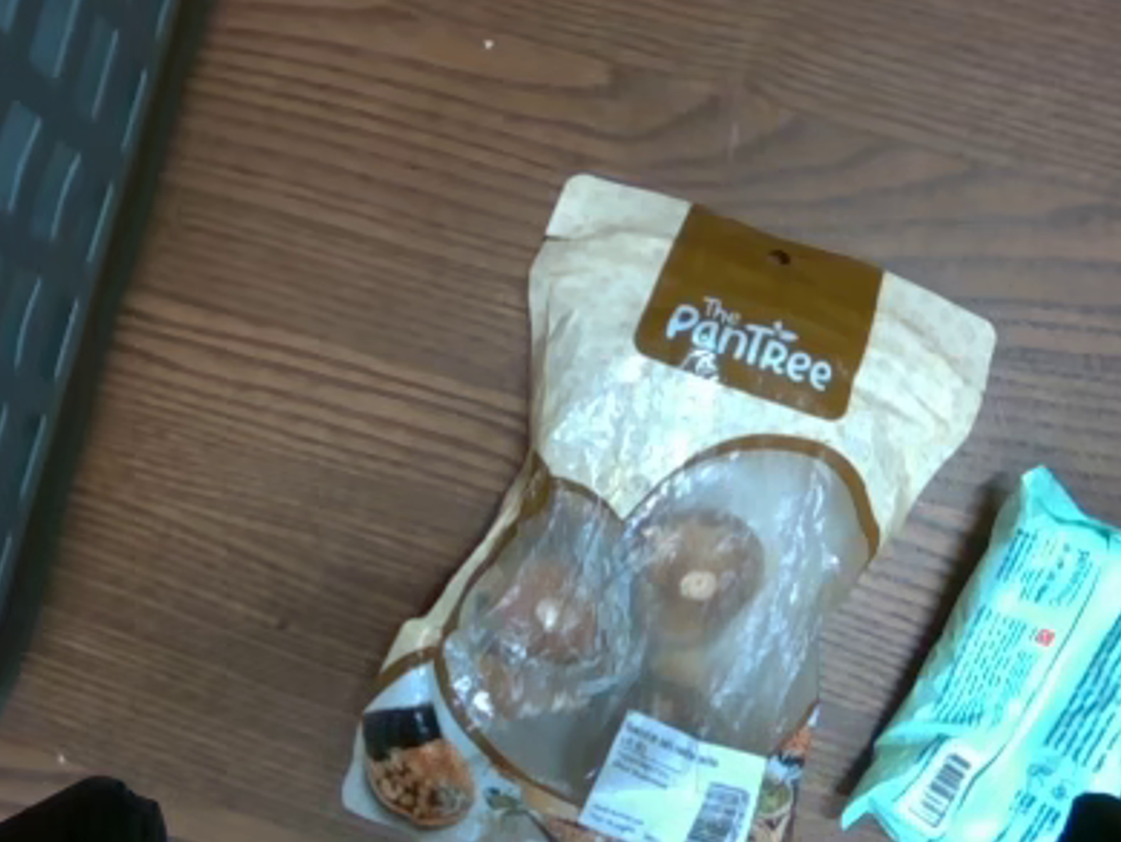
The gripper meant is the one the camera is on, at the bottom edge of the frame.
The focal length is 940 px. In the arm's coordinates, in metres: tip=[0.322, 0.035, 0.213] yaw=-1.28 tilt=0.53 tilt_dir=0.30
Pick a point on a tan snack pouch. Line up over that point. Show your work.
Tan snack pouch: at (757, 377)
Spot straight below the gripper: (596, 665)
Error right in the picture: about 0.048 m
Error up in the picture: about 0.088 m
Picture right, in the arm's axes = (cos(yaw), sin(yaw)) = (cos(-1.28), sin(-1.28)) = (0.287, -0.958)
Picture up, in the arm's axes = (-sin(yaw), cos(yaw)) = (0.958, 0.287)
Move = error right * picture right + error up * picture up = 0.048 * (0.287, -0.958) + 0.088 * (0.958, 0.287) = (0.098, -0.021) m
Goal = tip + move = (0.322, 0.035) + (0.098, -0.021) = (0.420, 0.014) m
Length of the move = sqrt(0.098^2 + (-0.021)^2) = 0.100 m
Already lined up (within 0.02 m)? 0.100 >= 0.02, so no
